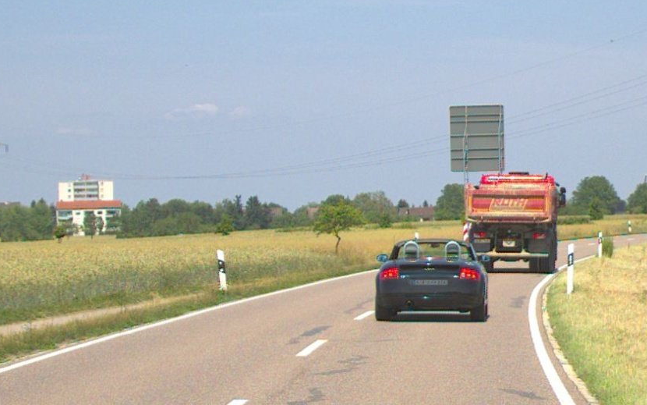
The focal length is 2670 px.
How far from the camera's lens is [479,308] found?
1641 inches

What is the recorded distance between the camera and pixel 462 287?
40651 mm

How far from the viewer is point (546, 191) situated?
77933mm

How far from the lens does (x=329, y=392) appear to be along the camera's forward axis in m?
24.3

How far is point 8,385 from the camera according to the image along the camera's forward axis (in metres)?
24.7

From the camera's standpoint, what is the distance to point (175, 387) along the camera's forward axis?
24956 millimetres

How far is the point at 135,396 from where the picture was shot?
23.7 m

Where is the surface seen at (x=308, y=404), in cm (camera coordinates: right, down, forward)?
(-13, 170, 2262)

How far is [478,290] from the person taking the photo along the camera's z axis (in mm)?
40754

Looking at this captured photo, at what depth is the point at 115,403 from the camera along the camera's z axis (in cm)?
2261
